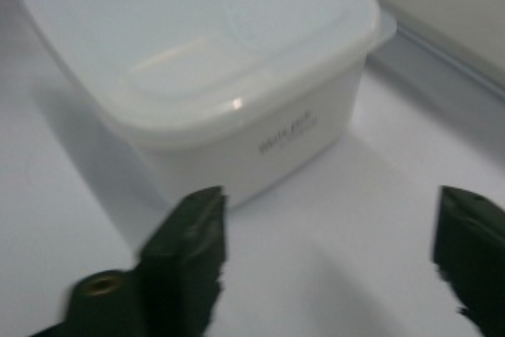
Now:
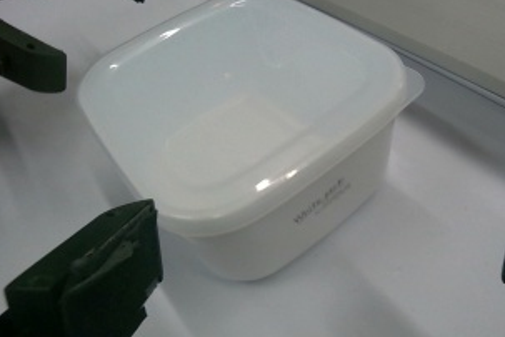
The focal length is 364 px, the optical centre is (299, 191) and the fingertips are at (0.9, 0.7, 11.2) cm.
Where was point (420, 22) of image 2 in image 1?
out of view
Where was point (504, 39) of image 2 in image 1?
[468, 7]
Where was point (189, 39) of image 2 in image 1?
out of view
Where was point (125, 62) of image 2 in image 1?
out of view
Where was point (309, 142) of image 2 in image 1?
[276, 67]
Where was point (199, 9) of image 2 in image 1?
out of view
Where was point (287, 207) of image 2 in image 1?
[253, 131]
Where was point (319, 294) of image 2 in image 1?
[278, 239]
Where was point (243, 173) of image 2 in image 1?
[206, 88]
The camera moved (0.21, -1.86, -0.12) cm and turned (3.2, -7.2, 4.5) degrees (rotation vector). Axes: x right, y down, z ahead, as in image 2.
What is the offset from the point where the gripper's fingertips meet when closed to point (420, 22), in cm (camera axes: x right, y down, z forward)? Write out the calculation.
In image 1: out of view, so can't triangulate
Depth by eye ≈ 23.6 cm
Right of the camera ≈ 7.9 cm
Down from the camera ≈ -11.1 cm
From the fingertips = (right, down, depth) - fingertips = (7.9, -11.1, 23.6) - (0.9, 0.7, 11.2) = (7.0, -11.8, 12.4) cm
Would the fingertips close on that exact spot? no
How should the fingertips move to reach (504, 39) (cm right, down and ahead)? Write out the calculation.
In image 1: (468, 7)
Lens distortion: small
With the camera's turn undone = (468, 7) rotated by (-3.2, 7.2, -4.5) degrees = (506, 6)
Shift in y = 6 - 39 = -33 px
Pixels from centre = 6 - 191 = -185 px
Depth = (focal length * move down - pixels from centre * move ahead) / shift = (364 * (-1.86) - (-185) * (-0.12)) / (-33) = (-677.04 - 22.2) / (-33) = -699.24 / (-33) = 21.2 cm
Right of the camera ≈ 12.1 cm
Down from the camera ≈ -9.0 cm
From the fingertips = (right, down, depth) - fingertips = (12.1, -9.0, 21.2) - (0.9, 0.7, 11.2) = (11.2, -9.7, 10.0) cm
Would the fingertips close on that exact spot? no
